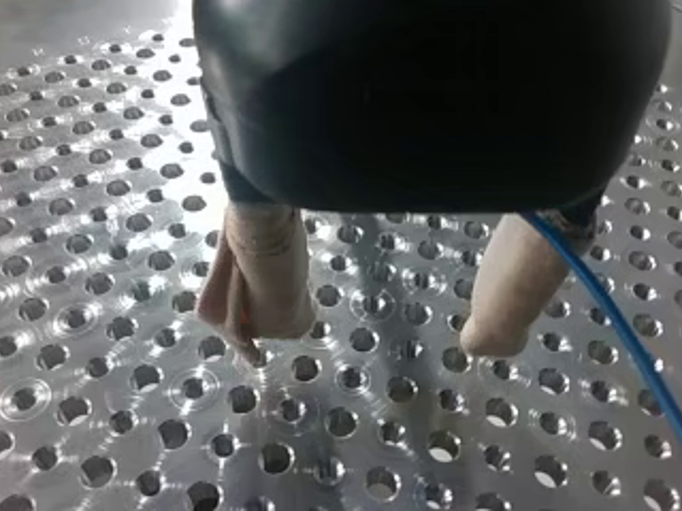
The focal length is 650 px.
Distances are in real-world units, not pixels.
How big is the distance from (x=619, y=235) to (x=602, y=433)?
0.080 m

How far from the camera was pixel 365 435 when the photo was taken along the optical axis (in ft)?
0.564

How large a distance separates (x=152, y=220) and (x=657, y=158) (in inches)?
7.66

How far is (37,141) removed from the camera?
9.90 inches

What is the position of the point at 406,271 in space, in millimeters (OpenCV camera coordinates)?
(21, 5, 212)

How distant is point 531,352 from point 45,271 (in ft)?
0.500

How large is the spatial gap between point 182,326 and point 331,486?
0.066 metres

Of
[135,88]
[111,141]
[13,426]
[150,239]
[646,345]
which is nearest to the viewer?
[13,426]

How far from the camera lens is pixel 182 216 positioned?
22.6 centimetres

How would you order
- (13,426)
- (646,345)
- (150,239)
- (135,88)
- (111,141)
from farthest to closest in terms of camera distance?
1. (135,88)
2. (111,141)
3. (150,239)
4. (646,345)
5. (13,426)

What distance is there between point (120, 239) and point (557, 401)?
0.481 feet

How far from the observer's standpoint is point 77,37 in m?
0.300

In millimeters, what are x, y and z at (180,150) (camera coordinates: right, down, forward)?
(-61, -40, 250)

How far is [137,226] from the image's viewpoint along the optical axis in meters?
0.223

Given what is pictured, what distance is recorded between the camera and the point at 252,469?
164 millimetres

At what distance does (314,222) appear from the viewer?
22.5 cm

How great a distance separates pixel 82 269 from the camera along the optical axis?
20.8cm

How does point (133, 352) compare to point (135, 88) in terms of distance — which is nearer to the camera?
point (133, 352)

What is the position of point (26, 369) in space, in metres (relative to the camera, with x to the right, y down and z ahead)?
(-0.087, 0.032, 0.182)

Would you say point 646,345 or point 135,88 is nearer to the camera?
point 646,345

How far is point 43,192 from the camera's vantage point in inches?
9.09

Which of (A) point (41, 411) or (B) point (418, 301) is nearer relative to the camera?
(A) point (41, 411)

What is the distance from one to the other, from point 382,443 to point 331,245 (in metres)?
0.074
